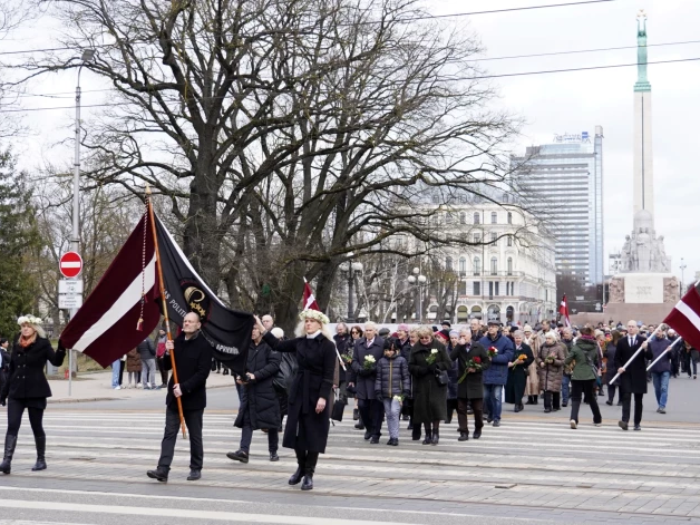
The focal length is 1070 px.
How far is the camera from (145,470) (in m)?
12.3

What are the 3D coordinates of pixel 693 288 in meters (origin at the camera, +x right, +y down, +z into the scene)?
(5.42, 0.40, 16.80)

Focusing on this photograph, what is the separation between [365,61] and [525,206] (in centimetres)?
712

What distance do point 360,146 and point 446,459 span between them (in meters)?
22.0

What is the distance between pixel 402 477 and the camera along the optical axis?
12124mm

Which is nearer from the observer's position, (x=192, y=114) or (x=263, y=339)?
(x=263, y=339)

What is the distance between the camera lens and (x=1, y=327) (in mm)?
44656

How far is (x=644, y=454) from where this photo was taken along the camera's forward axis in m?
14.7

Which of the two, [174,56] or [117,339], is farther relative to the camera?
[174,56]

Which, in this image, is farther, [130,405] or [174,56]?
[174,56]

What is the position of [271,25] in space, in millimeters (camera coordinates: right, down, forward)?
(-2349, -7099, 31880)

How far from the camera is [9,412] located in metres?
12.1

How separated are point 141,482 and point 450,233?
26.7m

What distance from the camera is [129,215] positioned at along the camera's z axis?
62.7 m

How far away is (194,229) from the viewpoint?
3317 centimetres

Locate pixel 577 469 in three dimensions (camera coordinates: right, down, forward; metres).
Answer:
(2.76, 2.51, 12.88)

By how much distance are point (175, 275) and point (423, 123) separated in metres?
23.6

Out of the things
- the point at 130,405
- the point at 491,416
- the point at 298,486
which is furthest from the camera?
the point at 130,405

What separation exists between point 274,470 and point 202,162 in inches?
889

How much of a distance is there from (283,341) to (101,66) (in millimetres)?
21805

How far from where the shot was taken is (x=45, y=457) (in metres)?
13.3

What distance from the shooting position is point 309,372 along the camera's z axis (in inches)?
448

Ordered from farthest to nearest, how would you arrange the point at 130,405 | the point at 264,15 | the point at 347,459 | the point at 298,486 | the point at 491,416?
the point at 264,15
the point at 130,405
the point at 491,416
the point at 347,459
the point at 298,486
